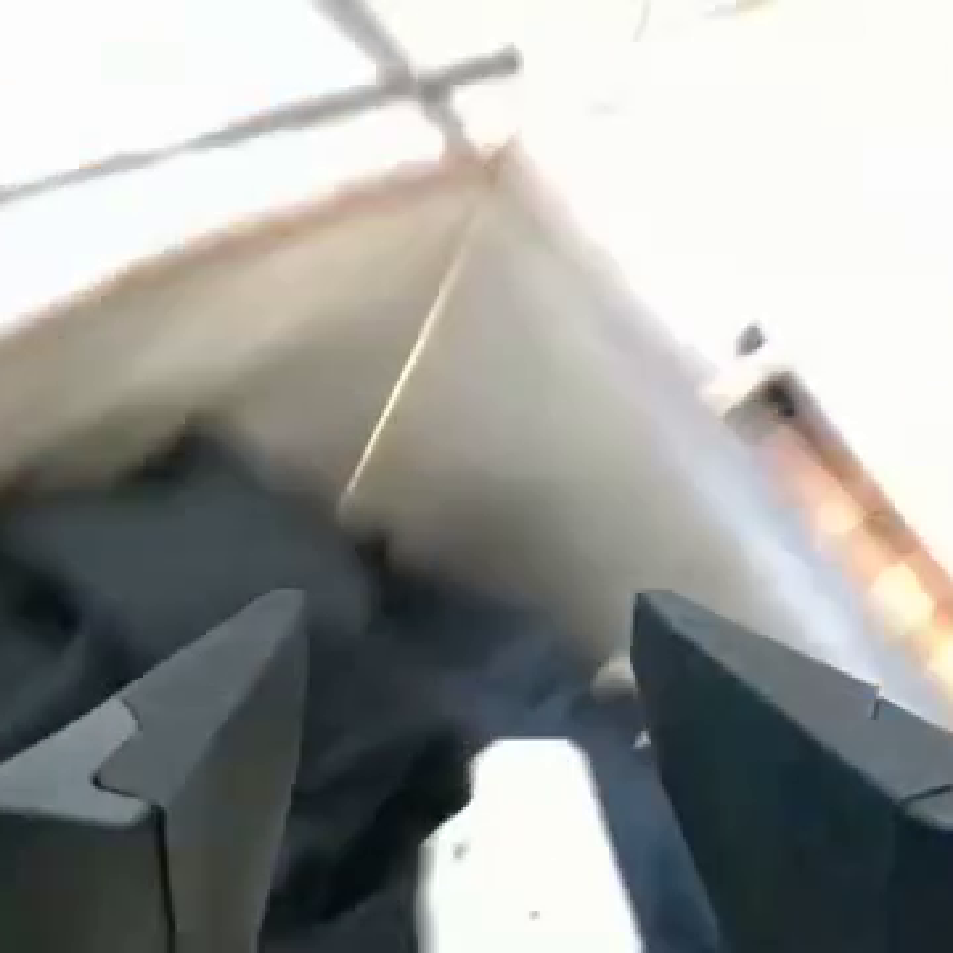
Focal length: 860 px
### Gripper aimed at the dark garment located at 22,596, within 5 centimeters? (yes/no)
No.

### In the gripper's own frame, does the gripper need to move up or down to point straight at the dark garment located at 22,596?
Down.

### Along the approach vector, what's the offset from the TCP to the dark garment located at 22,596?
About 7.5 centimeters.

